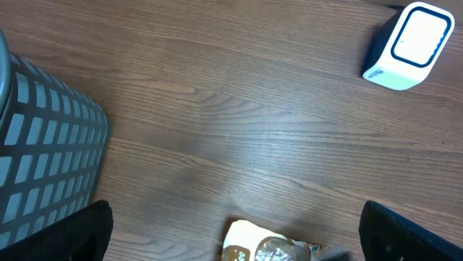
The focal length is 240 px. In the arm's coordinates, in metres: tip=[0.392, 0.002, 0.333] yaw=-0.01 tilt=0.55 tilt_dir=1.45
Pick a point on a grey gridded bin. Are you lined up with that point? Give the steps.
Grey gridded bin: at (55, 129)
Going straight down, the gripper lands at: (219, 165)
Gap right in the image ≈ -0.176 m
Gap up in the image ≈ 0.047 m
Image right, in the arm's axes = (cos(yaw), sin(yaw)) = (cos(-0.01), sin(-0.01)) = (1.000, -0.010)
Image up, in the arm's axes = (-sin(yaw), cos(yaw)) = (0.010, 1.000)
Move = gap right × image right + gap up × image up = -0.176 × (1.000, -0.010) + 0.047 × (0.010, 1.000) = (-0.176, 0.049) m
New position = tip + move = (0.392, 0.002) + (-0.176, 0.049) = (0.216, 0.051) m
Distance to move = √((-0.176)² + 0.049²) = 0.183 m
Lined up (within 0.02 m)? 0.183 ≥ 0.02, so no
